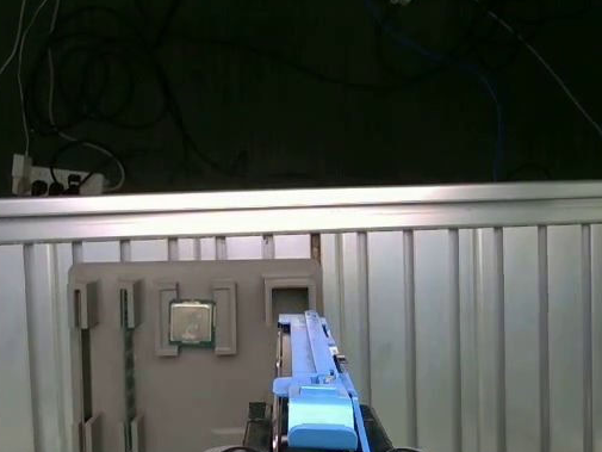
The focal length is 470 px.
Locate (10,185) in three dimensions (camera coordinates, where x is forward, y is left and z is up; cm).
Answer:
(119.4, 75.4, 10.5)

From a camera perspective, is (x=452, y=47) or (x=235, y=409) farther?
(x=452, y=47)

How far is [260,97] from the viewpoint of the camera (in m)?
1.239

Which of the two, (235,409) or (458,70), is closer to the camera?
(235,409)

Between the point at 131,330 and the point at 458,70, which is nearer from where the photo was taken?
the point at 131,330

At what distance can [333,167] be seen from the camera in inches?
49.32

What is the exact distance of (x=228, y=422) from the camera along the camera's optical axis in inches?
15.22

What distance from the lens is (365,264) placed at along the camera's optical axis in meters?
0.408

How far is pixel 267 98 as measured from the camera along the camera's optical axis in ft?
4.069

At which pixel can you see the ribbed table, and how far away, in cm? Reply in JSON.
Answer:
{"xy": [501, 342], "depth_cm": 41.5}

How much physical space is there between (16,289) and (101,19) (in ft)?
3.454

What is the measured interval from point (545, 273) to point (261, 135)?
0.923 metres

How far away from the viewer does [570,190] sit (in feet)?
1.366

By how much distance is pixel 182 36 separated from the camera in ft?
4.017

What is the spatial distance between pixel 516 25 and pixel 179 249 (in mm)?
1257

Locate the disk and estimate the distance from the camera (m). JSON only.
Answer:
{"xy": [309, 361], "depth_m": 0.167}

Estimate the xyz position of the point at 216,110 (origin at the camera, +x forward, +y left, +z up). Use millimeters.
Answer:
(1231, 221, 300)

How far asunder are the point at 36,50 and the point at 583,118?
57.89 inches

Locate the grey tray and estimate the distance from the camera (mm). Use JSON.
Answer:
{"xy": [239, 403], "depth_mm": 387}

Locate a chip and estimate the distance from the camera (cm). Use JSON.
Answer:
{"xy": [191, 321], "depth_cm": 37.3}

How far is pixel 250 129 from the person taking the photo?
123.7 cm
